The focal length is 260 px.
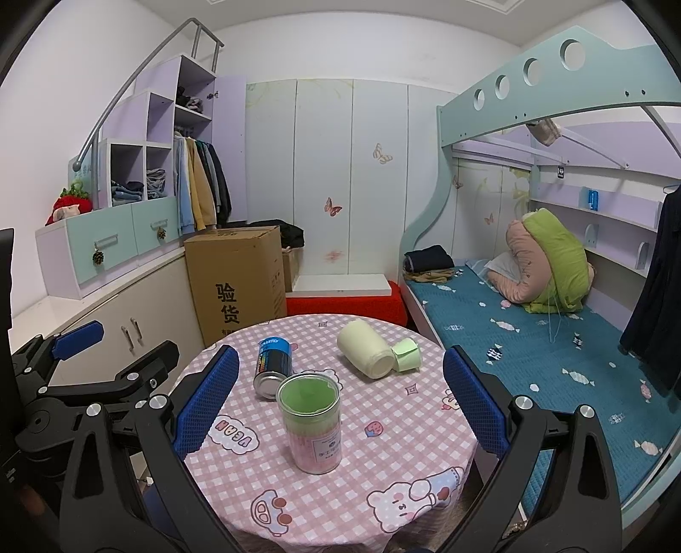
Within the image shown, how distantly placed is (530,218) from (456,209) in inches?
23.46

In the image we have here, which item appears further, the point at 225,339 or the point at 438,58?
the point at 438,58

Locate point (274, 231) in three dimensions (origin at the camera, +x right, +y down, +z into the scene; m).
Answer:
(-0.351, -0.223, 1.340)

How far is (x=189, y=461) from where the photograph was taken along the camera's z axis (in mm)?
253

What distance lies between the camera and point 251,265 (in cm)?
116.0

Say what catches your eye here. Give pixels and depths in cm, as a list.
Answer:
- pink checked cloth (408,446): 30.5 cm

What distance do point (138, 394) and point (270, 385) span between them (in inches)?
12.72

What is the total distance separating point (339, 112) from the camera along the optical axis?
5.144 ft

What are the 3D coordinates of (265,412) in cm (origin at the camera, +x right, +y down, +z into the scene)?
(-12.4, 22.7, 37.3)

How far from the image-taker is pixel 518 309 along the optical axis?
1238 millimetres

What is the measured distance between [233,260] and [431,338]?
3.317 feet

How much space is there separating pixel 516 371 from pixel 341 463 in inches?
32.81

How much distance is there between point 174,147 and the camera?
1109 mm

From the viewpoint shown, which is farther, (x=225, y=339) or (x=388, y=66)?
(x=388, y=66)

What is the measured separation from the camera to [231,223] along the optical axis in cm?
172.4

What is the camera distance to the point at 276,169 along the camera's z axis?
1.697 metres

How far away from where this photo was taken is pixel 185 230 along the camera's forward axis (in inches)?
48.65

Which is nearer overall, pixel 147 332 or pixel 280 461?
pixel 280 461
